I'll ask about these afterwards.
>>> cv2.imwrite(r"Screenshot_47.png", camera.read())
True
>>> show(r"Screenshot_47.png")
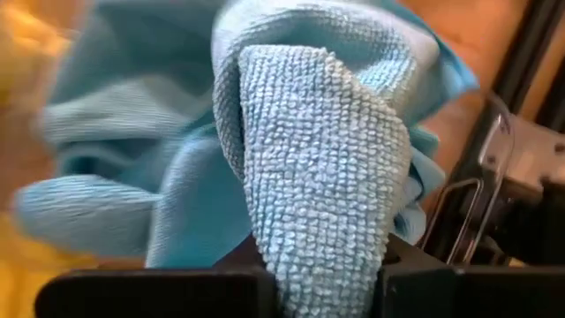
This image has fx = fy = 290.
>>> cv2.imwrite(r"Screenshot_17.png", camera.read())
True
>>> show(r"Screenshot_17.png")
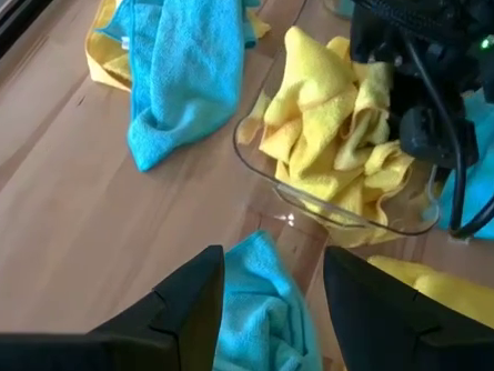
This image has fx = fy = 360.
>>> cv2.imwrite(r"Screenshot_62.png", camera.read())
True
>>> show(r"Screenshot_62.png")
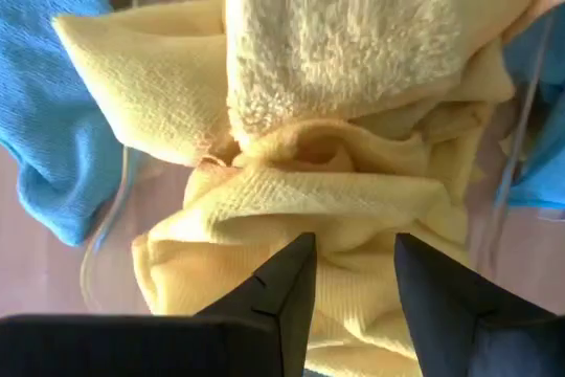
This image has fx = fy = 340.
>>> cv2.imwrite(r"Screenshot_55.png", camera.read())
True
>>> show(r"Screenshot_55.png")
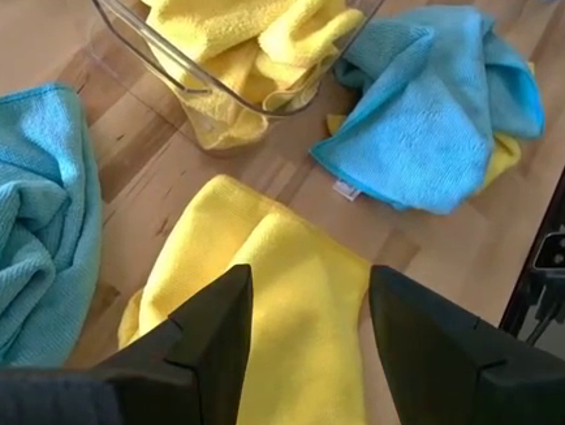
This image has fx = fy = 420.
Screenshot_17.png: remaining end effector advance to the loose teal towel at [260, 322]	14.3cm
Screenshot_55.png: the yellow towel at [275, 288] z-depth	26.9cm
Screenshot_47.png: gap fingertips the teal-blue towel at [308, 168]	4.6cm
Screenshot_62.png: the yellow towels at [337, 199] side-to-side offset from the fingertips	0.7cm to the left
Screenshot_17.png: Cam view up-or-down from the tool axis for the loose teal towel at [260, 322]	down
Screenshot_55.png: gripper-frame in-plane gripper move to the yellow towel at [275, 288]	1.2cm to the left, 8.1cm down
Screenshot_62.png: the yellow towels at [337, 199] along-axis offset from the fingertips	1.2cm
